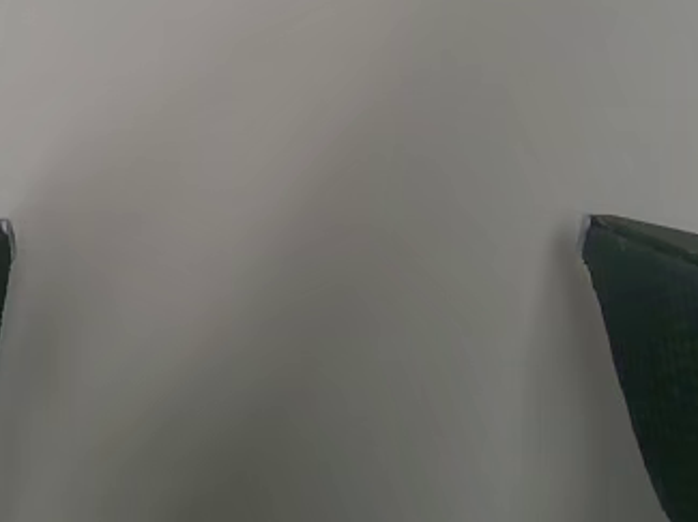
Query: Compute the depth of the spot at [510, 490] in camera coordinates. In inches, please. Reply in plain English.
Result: About 4.0 inches from the camera.
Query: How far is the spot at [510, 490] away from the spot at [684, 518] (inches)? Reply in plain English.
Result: 0.8 inches
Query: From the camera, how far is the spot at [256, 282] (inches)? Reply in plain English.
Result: 4.2 inches or so.
